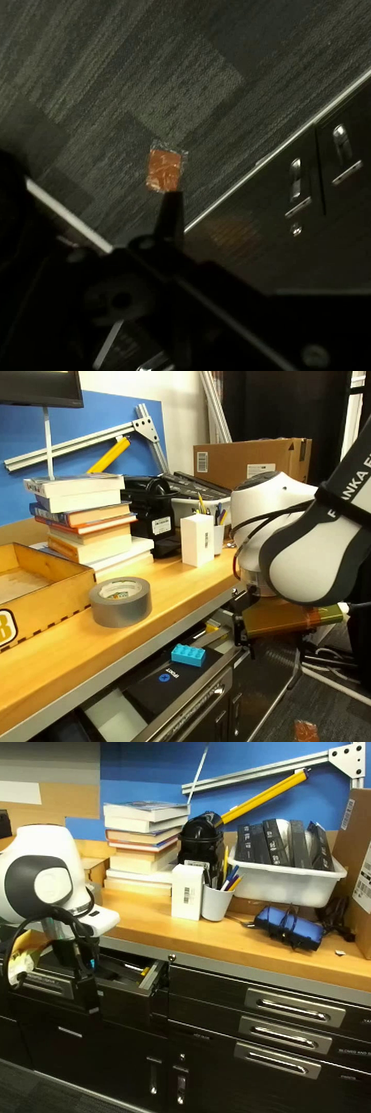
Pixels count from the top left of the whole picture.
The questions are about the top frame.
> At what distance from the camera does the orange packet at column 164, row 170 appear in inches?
Approximately 48.5 inches.
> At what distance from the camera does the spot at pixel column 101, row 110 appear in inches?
Approximately 47.0 inches.
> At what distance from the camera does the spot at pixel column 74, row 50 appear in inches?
Approximately 44.3 inches.
